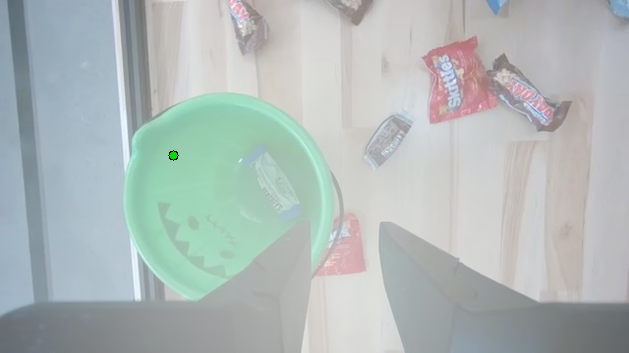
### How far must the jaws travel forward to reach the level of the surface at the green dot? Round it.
About 17 centimetres

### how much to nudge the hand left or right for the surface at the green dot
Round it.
Left 14 centimetres

